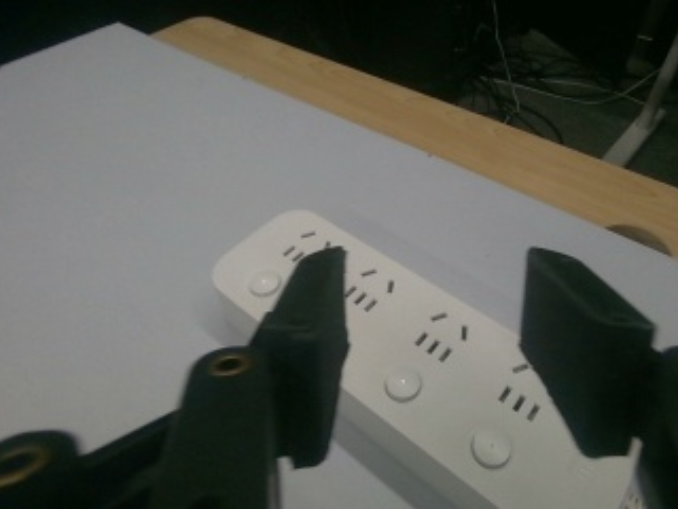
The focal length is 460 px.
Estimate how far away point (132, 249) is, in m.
0.28
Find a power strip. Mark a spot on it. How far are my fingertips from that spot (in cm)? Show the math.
Where the fingertips would meet: at (421, 281), depth ~ 11.2 cm
Power strip: at (445, 399), depth ~ 18.3 cm
Forward = object depth - fingertip depth = 18.3 - 11.2 = 7.1 cm
Right of the fingertips ~ 1.5 cm
Down from the fingertips ~ 5.1 cm
Total distance = sqrt(forward**2 + right**2 + down**2) = sqrt(7.1**2 + 1.5**2 + 5.1**2) = 8.9 cm
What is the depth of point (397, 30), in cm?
136.3
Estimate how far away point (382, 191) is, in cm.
31.2
